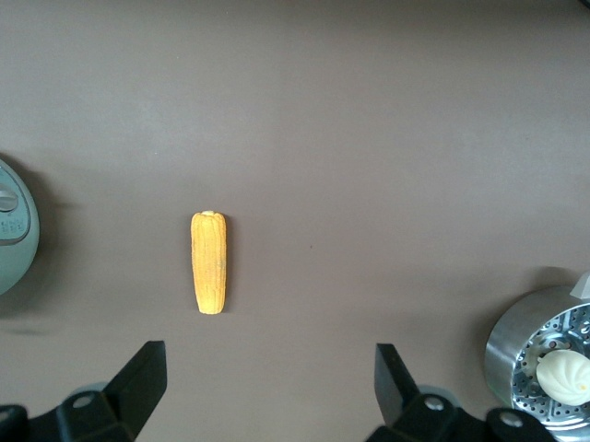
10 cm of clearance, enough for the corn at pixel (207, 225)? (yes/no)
Yes
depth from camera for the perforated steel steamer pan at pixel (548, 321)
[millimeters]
It's about 479 mm away.
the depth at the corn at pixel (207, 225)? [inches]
Estimated at 20.2 in.
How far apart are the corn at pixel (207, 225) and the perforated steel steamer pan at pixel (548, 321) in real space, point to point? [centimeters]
About 48.8 cm.
